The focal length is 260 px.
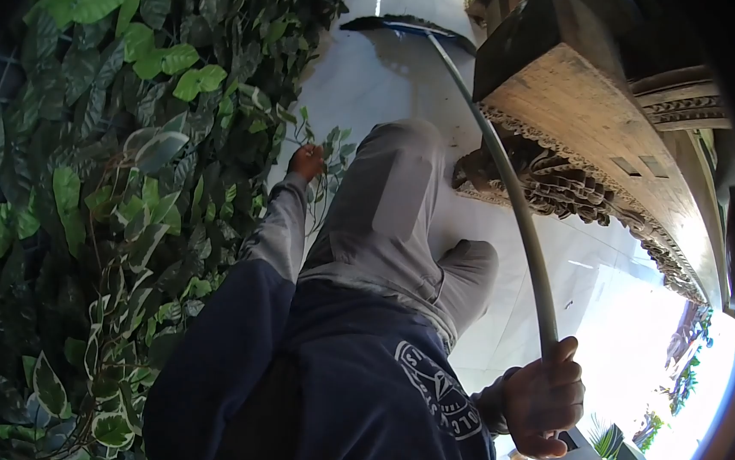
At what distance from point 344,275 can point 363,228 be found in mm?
78

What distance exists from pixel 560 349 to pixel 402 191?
12.59 inches

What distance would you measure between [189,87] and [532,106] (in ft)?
1.33

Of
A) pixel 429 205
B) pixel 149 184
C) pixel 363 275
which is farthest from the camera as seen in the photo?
pixel 429 205

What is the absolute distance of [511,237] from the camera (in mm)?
804

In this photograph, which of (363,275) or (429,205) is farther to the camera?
(429,205)

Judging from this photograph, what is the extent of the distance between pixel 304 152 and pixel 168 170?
0.31 m

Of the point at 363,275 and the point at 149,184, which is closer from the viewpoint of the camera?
the point at 149,184

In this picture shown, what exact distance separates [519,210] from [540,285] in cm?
8.5

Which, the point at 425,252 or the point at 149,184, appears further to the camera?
the point at 425,252

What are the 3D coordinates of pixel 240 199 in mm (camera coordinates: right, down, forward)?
(-300, -76, 573)

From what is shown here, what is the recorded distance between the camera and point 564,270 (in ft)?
2.60

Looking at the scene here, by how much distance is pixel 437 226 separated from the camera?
2.458 ft

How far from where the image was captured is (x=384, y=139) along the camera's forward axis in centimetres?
43.6

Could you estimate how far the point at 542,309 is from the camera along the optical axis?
195 millimetres

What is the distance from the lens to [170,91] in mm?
227

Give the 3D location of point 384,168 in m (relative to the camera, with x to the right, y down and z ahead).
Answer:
(0.028, -0.097, 0.411)

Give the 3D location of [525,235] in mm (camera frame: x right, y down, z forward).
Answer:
(161, 3, 232)

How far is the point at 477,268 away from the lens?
58.6 centimetres

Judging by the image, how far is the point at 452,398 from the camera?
0.20 metres

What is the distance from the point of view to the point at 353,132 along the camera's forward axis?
69.6 cm

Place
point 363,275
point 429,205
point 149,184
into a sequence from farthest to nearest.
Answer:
point 429,205, point 363,275, point 149,184

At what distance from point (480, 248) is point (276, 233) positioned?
0.52 metres
